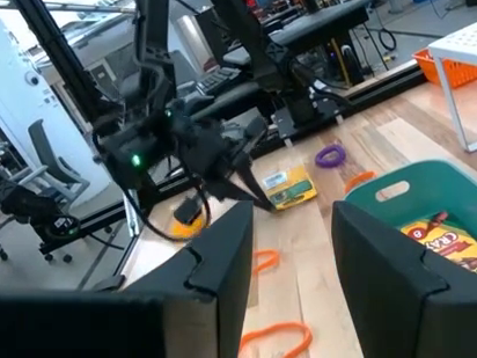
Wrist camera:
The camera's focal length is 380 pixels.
The along-axis distance from the fingertips to the teal bin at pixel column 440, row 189 works out to 216 millimeters.
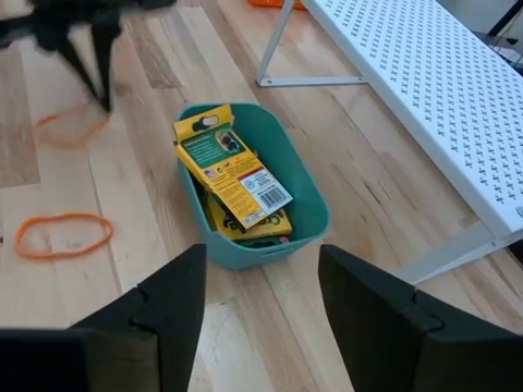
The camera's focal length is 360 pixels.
The along-axis distance from the fingertips to the teal bin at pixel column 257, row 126 works out to 270 millimeters.
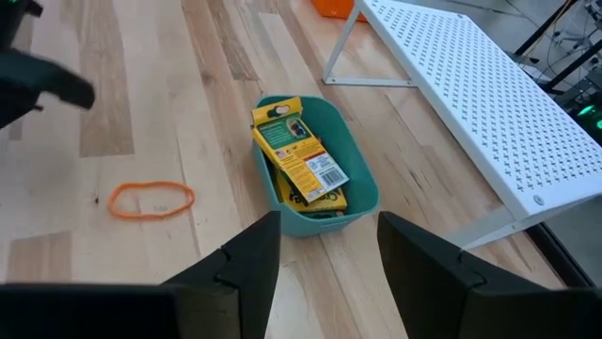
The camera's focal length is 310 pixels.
The along-axis distance from the fingertips to the teal bin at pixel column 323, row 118 works out to 274 millimeters.
